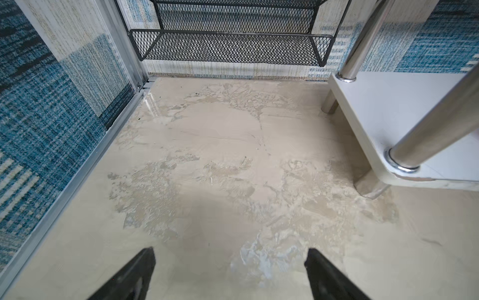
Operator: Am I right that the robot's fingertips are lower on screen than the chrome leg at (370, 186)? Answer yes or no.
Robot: Yes.
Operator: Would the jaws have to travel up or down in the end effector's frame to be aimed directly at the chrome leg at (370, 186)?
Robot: Down.
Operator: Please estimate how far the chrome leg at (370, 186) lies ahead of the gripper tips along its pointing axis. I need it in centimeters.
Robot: Around 9.8 cm.
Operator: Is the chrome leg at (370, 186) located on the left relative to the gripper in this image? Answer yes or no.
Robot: No.
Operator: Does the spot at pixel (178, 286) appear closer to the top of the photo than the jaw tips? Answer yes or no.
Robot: No.
